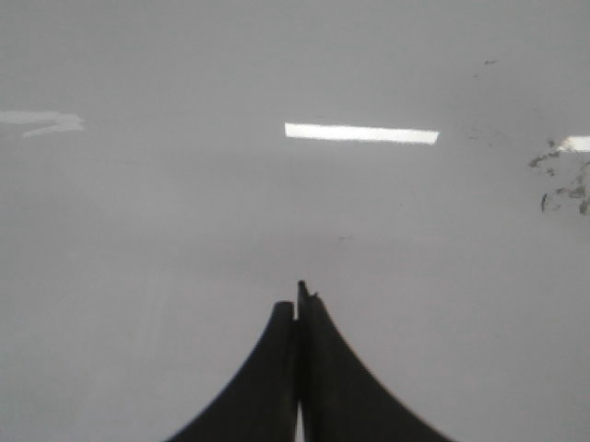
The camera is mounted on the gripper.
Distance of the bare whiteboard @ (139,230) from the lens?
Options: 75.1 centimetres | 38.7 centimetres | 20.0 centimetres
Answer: 38.7 centimetres
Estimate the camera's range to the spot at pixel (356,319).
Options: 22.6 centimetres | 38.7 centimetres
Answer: 38.7 centimetres
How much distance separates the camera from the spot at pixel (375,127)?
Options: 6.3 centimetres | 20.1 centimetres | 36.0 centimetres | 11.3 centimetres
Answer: 36.0 centimetres
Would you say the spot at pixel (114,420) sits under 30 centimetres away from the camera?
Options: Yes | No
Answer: No
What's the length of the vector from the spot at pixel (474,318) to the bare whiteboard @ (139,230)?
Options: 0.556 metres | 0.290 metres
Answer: 0.290 metres
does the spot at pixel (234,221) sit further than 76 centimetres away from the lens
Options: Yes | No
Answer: No
